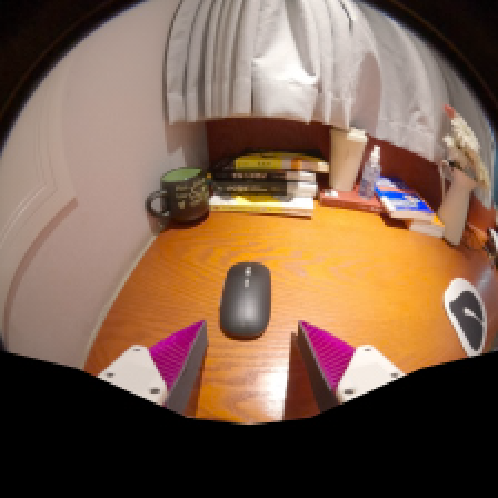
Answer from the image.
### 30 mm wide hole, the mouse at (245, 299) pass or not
No

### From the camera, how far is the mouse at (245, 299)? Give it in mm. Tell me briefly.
In camera coordinates, the mouse at (245, 299) has a depth of 211 mm.

